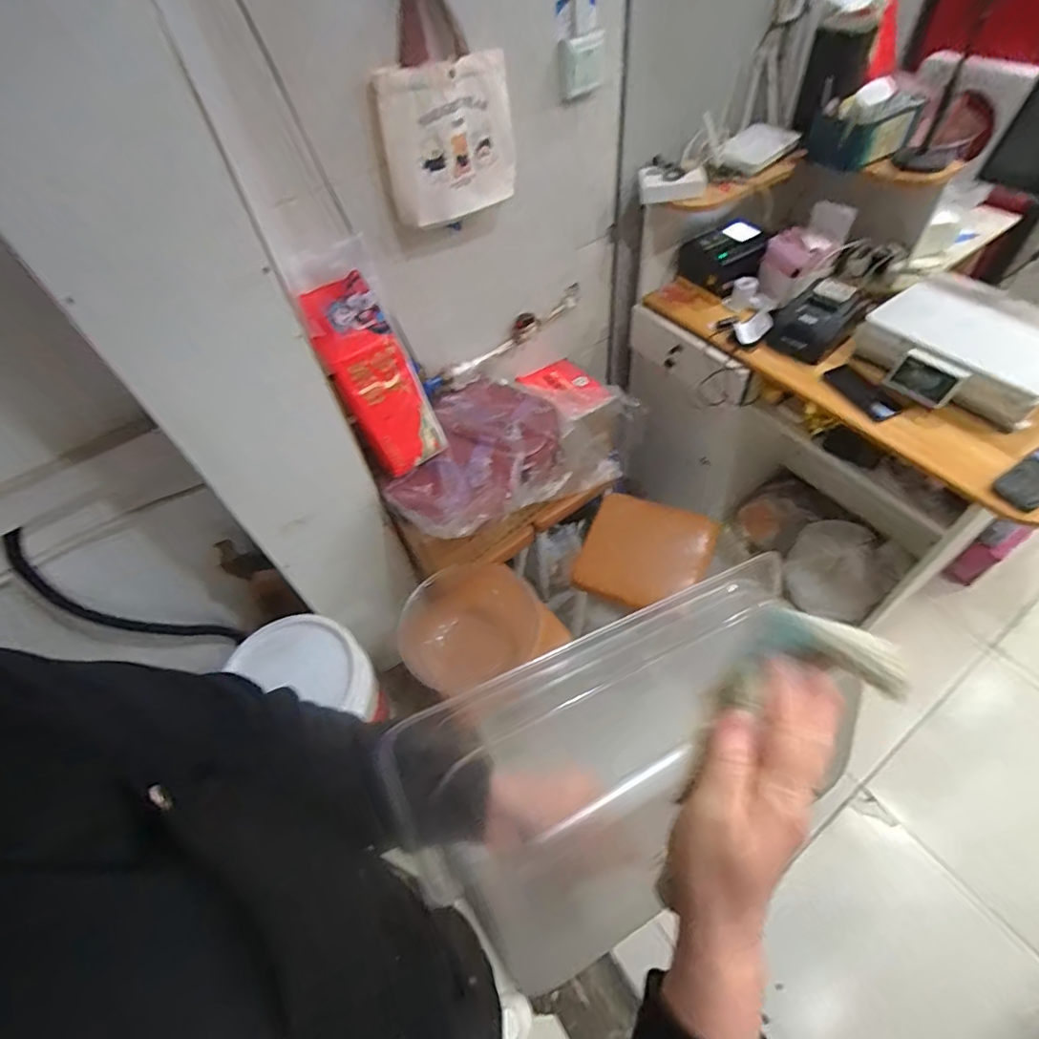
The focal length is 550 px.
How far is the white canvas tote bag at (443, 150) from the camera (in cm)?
94.2
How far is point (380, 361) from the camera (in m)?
1.018
